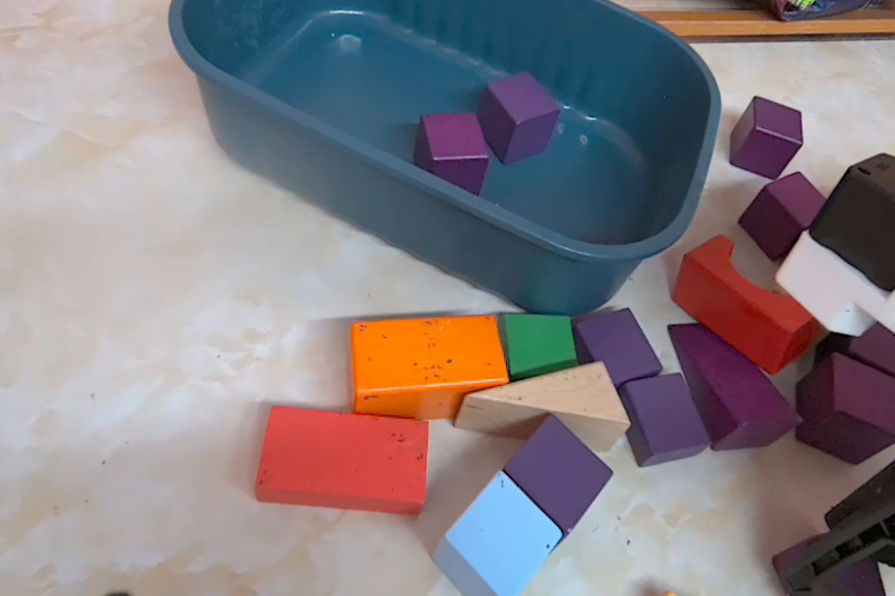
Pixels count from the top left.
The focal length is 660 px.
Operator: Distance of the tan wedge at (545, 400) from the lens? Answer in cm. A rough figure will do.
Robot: 25
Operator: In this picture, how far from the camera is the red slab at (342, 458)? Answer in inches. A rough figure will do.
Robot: 9
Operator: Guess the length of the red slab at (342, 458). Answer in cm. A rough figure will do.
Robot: 6
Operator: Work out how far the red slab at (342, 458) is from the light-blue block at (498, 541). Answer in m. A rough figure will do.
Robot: 0.06
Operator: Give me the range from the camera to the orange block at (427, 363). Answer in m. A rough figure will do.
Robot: 0.25
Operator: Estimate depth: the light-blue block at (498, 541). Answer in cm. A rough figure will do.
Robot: 22
